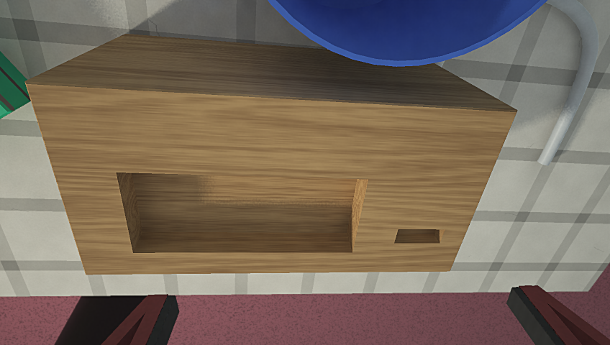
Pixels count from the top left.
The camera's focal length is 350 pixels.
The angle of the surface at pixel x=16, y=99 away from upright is 0°.
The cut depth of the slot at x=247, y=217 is 1 centimetre.
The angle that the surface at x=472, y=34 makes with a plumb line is 3°.
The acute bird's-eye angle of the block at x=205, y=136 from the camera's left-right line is 5°.
